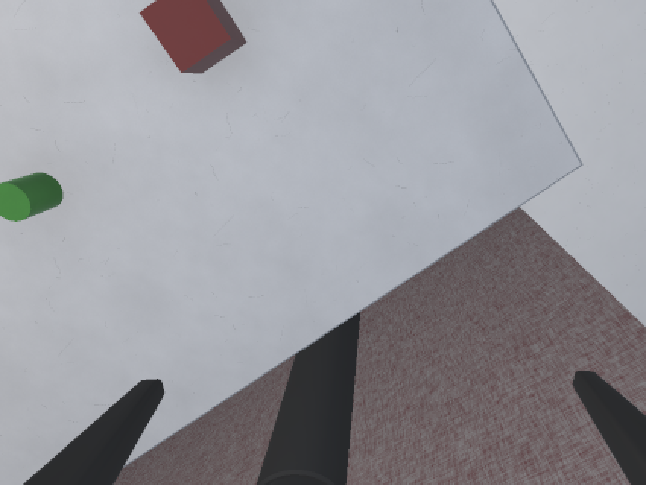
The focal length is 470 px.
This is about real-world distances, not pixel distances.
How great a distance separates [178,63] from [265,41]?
0.061m

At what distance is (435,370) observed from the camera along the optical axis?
76.8 cm

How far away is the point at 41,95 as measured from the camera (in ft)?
1.215

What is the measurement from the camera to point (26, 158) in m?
0.387

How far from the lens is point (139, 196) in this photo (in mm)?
387

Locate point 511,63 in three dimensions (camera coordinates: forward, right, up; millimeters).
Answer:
(322, 131, 124)

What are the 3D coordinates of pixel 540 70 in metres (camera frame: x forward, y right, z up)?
(0.989, 0.469, 0.368)

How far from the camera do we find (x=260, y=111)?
13.96 inches

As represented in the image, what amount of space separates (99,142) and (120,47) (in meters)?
0.068

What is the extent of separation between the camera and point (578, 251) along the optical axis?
3.620ft

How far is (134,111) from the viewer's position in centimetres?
36.6

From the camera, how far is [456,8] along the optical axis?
317 millimetres
